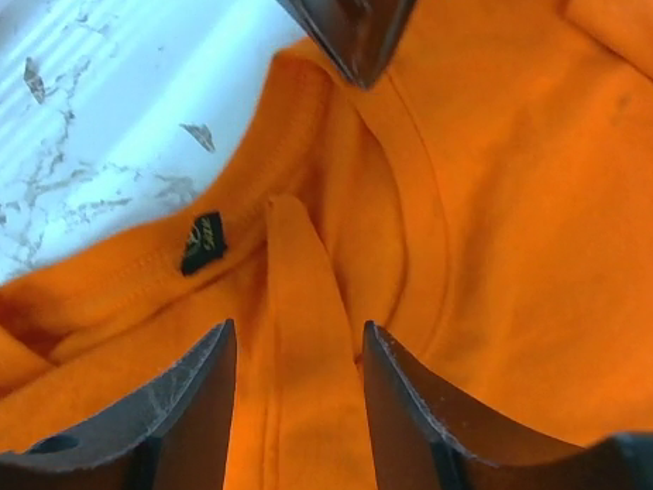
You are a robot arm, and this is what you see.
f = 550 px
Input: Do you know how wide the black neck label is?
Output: 0.013 meters.
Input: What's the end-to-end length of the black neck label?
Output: 0.020 meters.
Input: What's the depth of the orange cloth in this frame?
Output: 0.195 meters.
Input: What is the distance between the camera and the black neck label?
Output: 0.176 meters.
